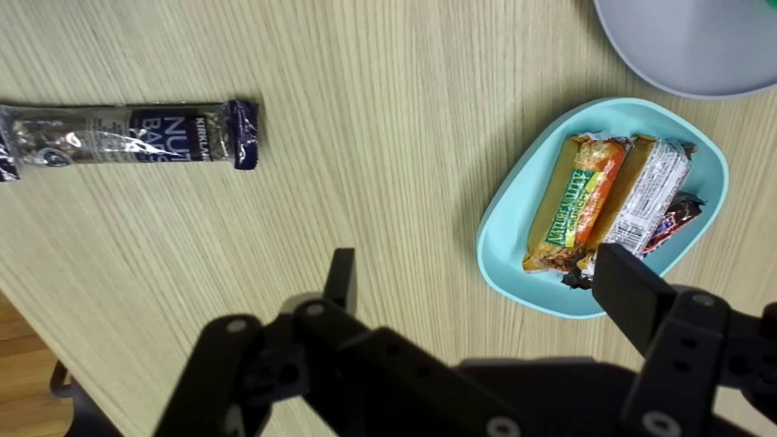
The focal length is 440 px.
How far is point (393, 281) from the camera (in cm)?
38.8
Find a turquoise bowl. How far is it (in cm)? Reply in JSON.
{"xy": [506, 231], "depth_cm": 37.4}
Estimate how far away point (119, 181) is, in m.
0.305
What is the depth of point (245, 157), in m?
0.291
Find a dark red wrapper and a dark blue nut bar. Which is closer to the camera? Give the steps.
Dark red wrapper: at (677, 216), depth: about 36.2 cm
Dark blue nut bar: at (164, 133), depth: about 27.3 cm
Depths: 27.3 < 36.2
Closer: dark blue nut bar
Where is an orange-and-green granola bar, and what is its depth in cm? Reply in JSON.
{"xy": [573, 206], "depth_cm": 33.8}
